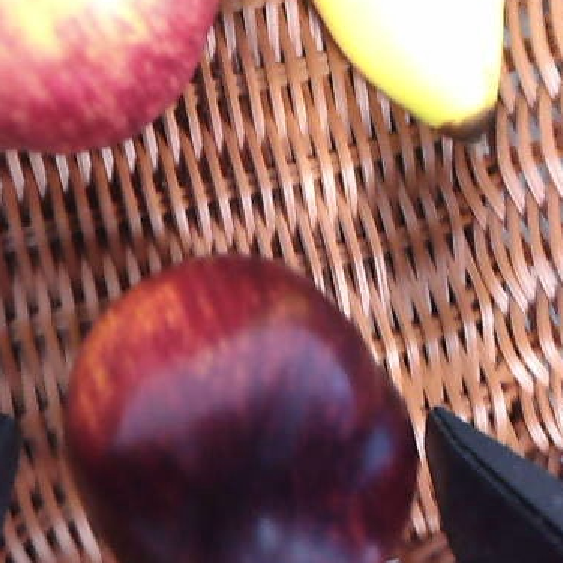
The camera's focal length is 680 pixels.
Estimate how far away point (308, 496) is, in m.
0.100
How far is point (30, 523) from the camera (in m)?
0.158
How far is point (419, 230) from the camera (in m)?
0.167
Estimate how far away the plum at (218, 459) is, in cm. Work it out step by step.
Actual size ≈ 5.2 cm
Edge pixels: (99, 536), (373, 360)
Apparent size = √((373 − 99)² + (536 − 360)²) = 326 px
Depth = focal length × actual size / apparent size = 680 × 5.2 / 326 = 10.8 cm
